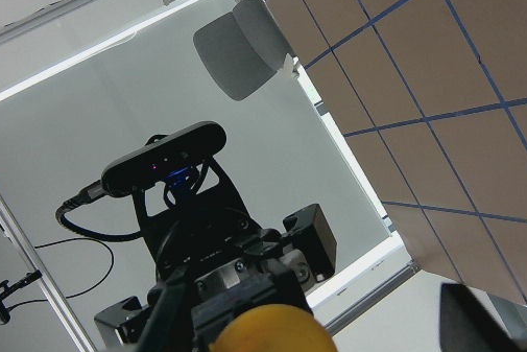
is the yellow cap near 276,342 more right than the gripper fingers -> No.
